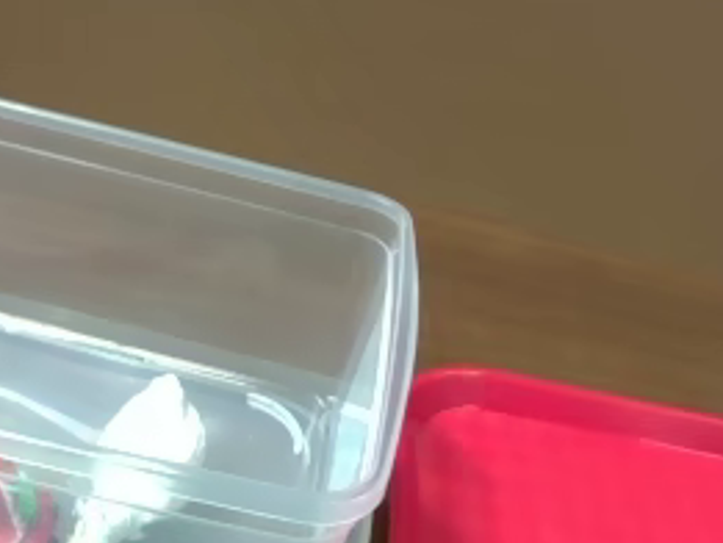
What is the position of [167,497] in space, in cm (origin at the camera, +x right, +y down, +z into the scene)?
(-4.4, 5.1, 20.2)

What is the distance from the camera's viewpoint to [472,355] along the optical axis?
1.541ft

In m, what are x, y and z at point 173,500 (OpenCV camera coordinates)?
(-0.042, 0.052, 0.202)

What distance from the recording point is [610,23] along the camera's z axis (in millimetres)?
564

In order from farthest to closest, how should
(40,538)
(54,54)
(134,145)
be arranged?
1. (54,54)
2. (134,145)
3. (40,538)

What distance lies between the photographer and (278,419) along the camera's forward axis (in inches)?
15.05

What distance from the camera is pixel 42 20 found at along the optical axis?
0.584m

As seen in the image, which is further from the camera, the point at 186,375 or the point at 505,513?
the point at 186,375

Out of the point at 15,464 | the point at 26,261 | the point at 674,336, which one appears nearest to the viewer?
the point at 15,464

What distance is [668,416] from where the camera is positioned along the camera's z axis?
0.432 meters

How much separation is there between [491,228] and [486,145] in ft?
0.186

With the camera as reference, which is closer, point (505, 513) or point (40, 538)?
point (40, 538)

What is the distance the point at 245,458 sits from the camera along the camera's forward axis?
14.09 inches

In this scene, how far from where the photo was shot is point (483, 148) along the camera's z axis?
60.7 cm

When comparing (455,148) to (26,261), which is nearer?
(26,261)

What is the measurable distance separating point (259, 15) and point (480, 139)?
165mm

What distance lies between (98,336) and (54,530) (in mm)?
133

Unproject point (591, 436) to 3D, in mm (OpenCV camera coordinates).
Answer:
(110, 79, 425)

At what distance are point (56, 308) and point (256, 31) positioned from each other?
0.838 feet

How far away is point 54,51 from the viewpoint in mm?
593

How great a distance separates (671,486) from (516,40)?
11.80 inches

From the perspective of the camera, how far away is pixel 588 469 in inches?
15.86

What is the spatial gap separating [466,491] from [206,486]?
0.190m
